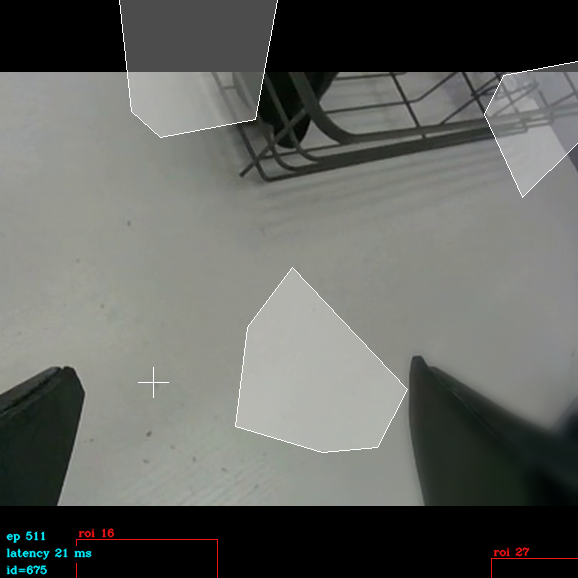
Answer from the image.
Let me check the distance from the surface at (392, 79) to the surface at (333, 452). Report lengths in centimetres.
36.5 cm

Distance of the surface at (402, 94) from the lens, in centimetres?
58.1 cm

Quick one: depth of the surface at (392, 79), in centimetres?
58.5 cm

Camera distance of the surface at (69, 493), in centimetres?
31.0 cm

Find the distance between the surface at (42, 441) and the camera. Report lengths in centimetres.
12.3 cm

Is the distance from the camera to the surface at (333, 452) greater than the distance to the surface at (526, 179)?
No

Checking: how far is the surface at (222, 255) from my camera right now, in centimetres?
41.5 cm

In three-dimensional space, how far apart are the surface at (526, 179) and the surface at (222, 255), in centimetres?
39.8 cm

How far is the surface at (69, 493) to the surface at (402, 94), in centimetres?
45.6 cm

